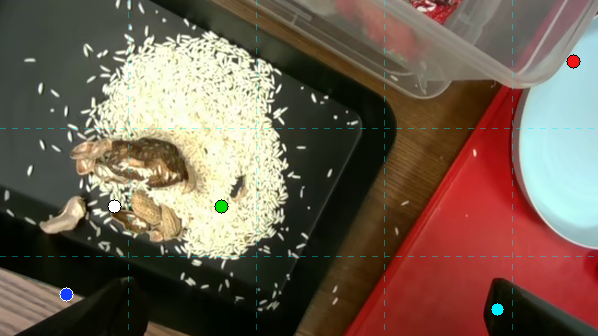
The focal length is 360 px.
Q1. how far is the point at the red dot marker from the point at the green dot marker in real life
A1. 28.8 cm

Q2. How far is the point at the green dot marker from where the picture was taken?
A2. 24.9 cm

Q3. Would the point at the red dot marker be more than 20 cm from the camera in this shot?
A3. yep

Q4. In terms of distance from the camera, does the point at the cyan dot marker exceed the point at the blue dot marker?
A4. nope

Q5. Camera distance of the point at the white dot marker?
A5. 24.3 cm

